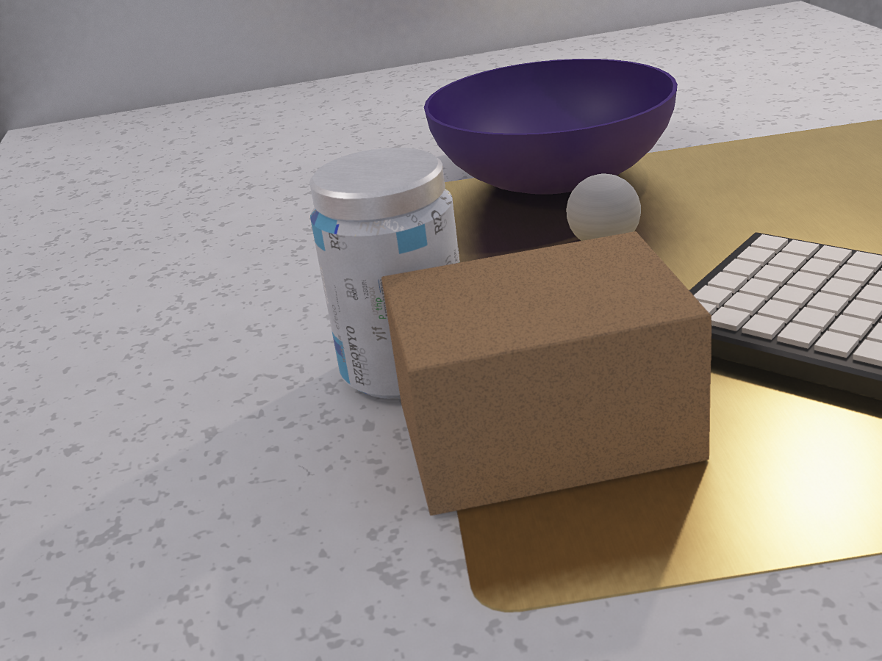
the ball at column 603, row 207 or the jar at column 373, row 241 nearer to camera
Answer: The jar
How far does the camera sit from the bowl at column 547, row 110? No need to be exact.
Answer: Roughly 34in
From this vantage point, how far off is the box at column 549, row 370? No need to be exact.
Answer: Roughly 17in
